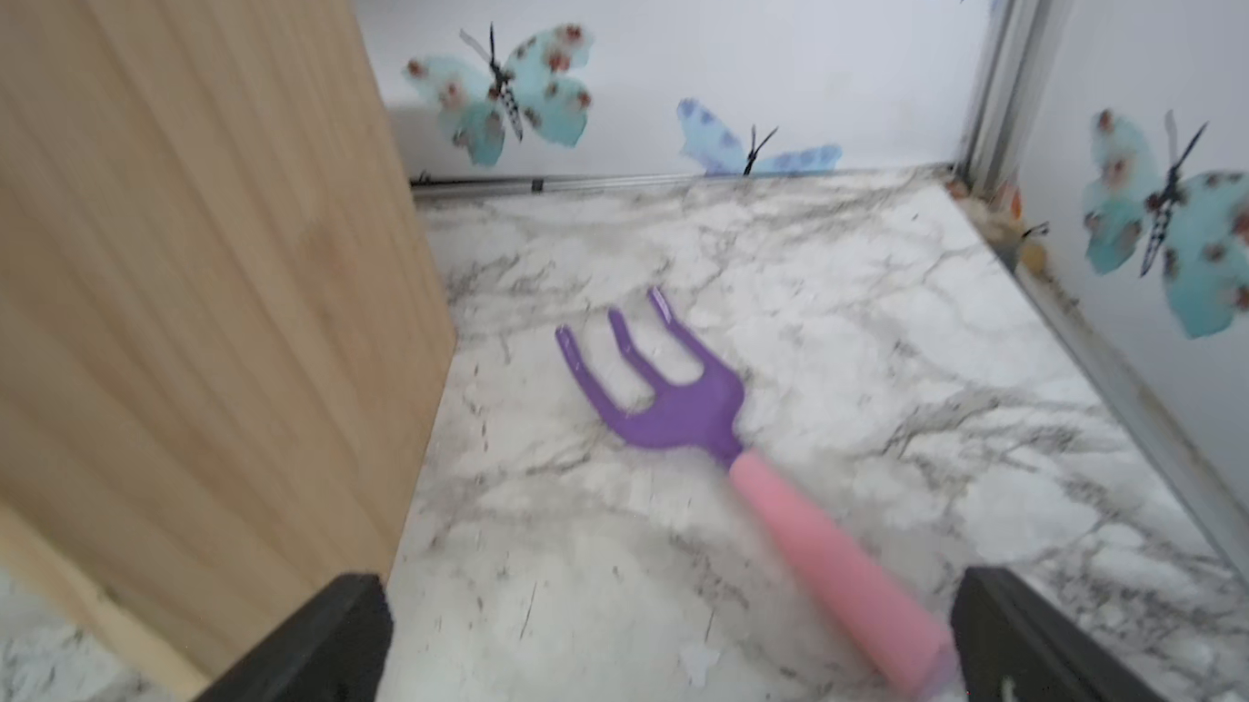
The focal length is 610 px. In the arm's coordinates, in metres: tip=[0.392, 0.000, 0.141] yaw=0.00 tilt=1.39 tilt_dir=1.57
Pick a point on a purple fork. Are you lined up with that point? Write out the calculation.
Purple fork: at (666, 402)
Where the gripper would land if lowered straight down: below the picture
Offset right in the picture ≈ 0.001 m
Offset up in the picture ≈ 0.164 m
Picture right, in the arm's axes = (cos(yaw), sin(yaw)) = (cos(0.00), sin(0.00)) = (1.000, 0.000)
Picture up, in the arm's axes = (-sin(yaw), cos(yaw)) = (0.000, 1.000)
Move = offset right × picture right + offset up × picture up = 0.001 × (1.000, 0.000) + 0.164 × (0.000, 1.000) = (0.001, 0.164) m
Target = tip + move = (0.392, 0.000) + (0.001, 0.164) = (0.393, 0.164) m
Length of the move = √(0.001² + 0.164²) = 0.164 m
Lined up (within 0.02 m)? 0.164 ≥ 0.02, so no
